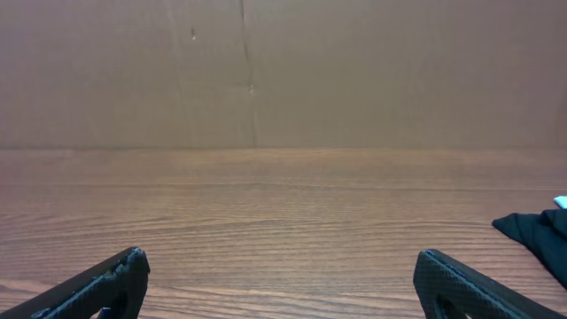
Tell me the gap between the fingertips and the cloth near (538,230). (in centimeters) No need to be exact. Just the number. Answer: 39
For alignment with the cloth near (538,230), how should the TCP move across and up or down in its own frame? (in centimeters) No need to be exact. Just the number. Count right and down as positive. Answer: (30, 15)
